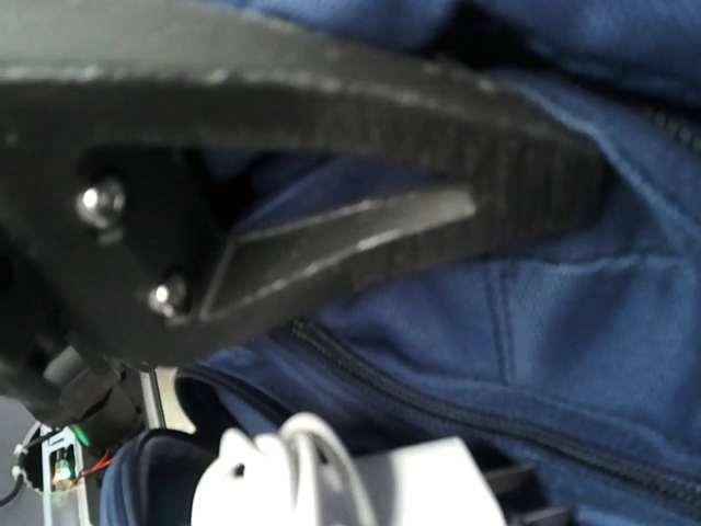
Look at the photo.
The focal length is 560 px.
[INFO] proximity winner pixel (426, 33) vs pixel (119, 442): pixel (426, 33)
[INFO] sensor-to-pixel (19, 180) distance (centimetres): 5.8
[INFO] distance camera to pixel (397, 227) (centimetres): 7.5
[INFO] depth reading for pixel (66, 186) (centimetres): 6.0
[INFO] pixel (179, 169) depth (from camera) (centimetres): 7.7
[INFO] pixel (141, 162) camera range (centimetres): 6.9
